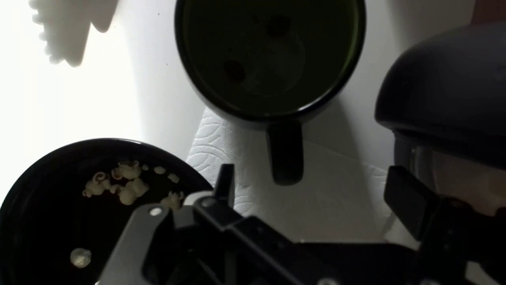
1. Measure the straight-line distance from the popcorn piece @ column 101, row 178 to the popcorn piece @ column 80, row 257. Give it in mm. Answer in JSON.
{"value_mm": 74}
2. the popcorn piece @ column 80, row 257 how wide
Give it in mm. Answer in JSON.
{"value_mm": 17}
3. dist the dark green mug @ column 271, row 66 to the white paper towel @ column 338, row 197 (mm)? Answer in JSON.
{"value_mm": 126}
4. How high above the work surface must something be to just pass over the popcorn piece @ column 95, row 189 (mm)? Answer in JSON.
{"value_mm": 20}
